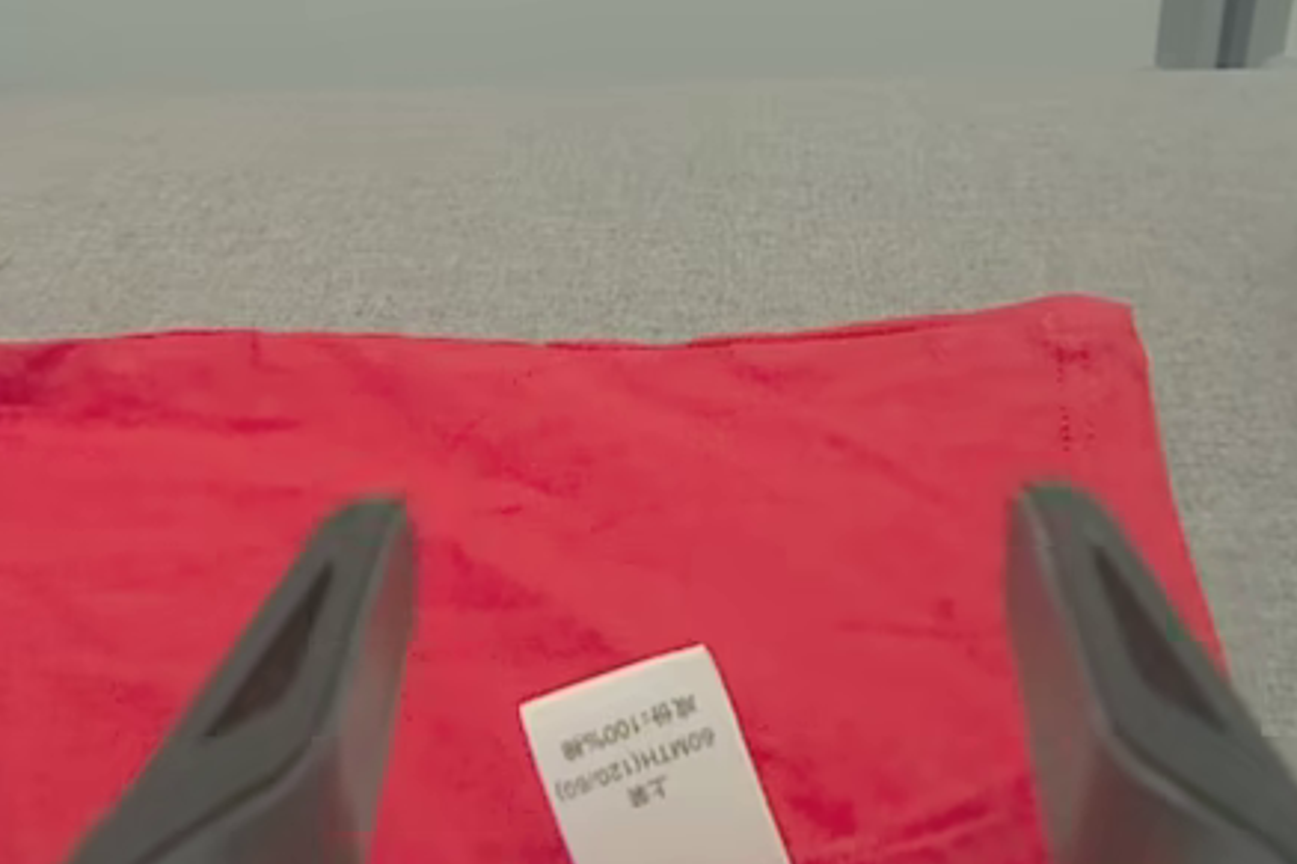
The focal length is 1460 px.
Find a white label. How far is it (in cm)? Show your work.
Location: (645, 770)
Endpoints: (559, 824), (749, 756)
Span in pixels = √((749 − 559)² + (824 − 756)²) = 202 px
True span ≈ 2.5 cm
Depth = focal length × true span ÷ span in pixels = 1460 × 2.5 ÷ 202 = 18.1 cm
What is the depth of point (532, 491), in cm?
26.9
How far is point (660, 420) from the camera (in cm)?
28.4
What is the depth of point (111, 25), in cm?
78.2
